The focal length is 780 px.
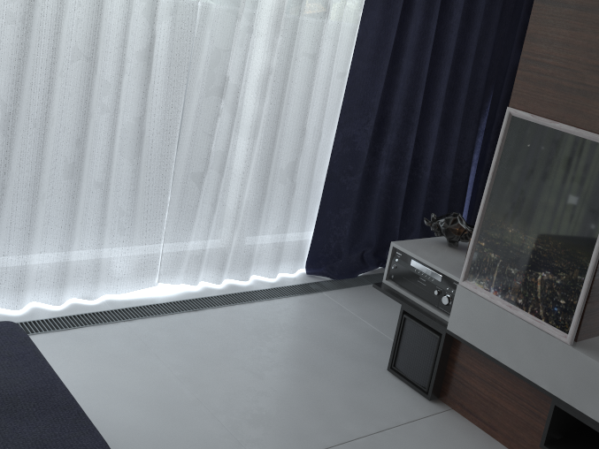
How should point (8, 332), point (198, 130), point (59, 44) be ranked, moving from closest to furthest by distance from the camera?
point (8, 332), point (59, 44), point (198, 130)

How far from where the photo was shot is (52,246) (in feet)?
10.7

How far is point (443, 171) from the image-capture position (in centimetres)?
453

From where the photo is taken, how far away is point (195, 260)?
3.73 m

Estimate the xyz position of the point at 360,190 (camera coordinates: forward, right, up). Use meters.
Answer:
(4.28, 0.33, 0.19)

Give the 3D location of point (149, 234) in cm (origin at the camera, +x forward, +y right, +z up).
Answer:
(352, -67, -4)

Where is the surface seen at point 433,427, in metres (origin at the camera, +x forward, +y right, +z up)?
(3.00, 0.50, -0.75)

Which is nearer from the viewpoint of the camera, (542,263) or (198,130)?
(542,263)

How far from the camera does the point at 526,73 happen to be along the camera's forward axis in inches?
109

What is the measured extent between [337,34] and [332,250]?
3.85ft

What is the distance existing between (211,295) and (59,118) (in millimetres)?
1121

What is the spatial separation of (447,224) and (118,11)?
5.36 ft

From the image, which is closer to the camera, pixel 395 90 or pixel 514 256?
pixel 514 256

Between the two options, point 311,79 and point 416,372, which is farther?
point 311,79

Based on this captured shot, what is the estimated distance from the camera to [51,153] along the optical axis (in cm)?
314

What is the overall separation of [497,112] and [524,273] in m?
1.97

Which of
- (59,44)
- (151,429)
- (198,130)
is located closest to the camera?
(151,429)

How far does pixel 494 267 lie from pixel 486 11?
2035 mm

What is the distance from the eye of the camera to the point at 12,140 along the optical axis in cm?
296

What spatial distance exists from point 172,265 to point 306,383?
0.92 meters

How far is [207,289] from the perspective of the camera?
380 cm

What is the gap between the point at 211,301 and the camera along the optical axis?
367 cm

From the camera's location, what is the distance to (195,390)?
9.67 ft
